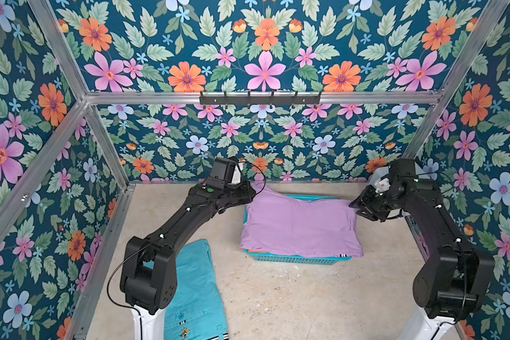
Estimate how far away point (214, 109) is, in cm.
100.4
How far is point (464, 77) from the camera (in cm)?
88.0
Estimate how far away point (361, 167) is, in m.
1.215
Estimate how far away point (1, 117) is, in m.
0.659
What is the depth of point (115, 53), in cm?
85.3
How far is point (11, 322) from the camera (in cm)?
69.5
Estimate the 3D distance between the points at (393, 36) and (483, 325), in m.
0.876
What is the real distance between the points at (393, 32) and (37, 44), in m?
0.990
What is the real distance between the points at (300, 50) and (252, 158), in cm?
44.0
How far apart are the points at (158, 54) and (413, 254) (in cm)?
109.1
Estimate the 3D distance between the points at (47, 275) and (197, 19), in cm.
84.2
